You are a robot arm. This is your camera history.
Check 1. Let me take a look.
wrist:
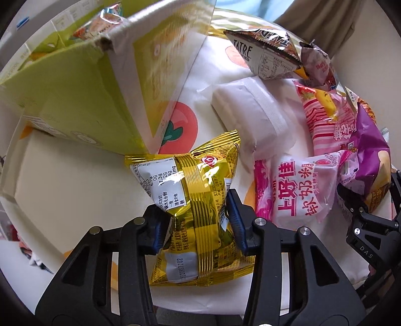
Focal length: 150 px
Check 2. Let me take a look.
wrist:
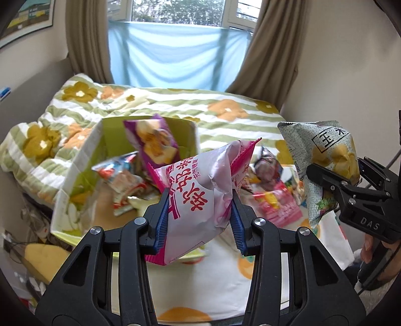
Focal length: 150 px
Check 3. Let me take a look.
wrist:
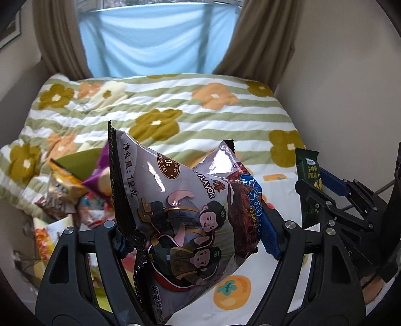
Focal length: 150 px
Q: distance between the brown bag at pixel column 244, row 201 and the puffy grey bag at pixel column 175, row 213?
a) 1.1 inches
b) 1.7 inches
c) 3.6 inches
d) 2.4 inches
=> b)
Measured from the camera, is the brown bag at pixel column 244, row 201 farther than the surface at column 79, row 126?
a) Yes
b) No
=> b)
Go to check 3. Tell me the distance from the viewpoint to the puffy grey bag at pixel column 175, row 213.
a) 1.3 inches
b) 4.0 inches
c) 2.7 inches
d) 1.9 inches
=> c)
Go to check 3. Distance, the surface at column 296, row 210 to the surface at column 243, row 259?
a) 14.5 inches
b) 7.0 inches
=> a)
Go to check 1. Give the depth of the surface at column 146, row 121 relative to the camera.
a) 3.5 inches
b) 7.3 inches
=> a)
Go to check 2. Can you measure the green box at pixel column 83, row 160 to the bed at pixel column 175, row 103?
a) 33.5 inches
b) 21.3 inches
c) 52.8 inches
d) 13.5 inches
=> a)
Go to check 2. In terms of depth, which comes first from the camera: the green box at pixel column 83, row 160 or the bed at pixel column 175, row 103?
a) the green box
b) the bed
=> a)
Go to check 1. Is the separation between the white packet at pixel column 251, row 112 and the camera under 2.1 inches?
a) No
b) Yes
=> a)
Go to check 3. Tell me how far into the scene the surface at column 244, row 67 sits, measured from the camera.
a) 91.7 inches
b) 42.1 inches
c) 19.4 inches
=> b)
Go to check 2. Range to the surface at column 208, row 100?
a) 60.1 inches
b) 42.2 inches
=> b)
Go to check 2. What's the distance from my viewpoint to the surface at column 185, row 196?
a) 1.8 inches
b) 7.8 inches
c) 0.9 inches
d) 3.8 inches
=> d)
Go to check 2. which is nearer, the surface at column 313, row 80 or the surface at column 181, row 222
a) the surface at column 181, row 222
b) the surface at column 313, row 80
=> a)
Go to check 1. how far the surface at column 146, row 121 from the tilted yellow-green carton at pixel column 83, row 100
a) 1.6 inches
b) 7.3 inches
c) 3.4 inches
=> a)
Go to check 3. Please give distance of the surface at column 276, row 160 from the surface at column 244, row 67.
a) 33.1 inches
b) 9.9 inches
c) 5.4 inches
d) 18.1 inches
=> a)
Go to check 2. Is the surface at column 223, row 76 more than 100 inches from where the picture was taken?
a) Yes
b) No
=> b)
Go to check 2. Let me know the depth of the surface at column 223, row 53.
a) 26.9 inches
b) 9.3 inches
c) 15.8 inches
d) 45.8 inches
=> d)
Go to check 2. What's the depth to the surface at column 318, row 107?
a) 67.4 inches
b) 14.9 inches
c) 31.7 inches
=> c)
